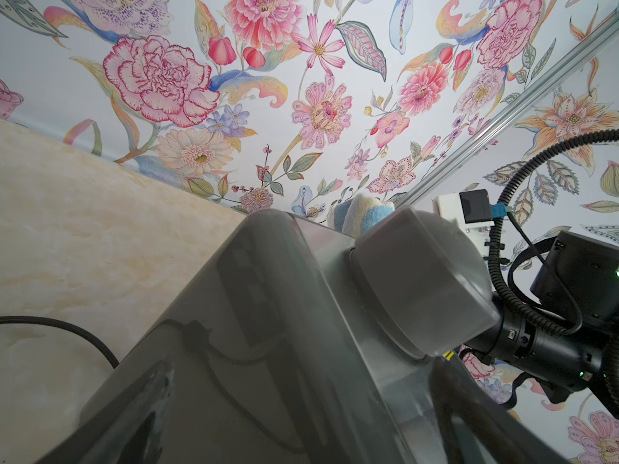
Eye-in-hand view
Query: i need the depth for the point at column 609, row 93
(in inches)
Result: Around 26.1 inches.
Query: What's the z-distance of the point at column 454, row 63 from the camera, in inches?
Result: Around 23.3 inches.
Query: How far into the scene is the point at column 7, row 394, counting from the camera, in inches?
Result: Around 8.0 inches.
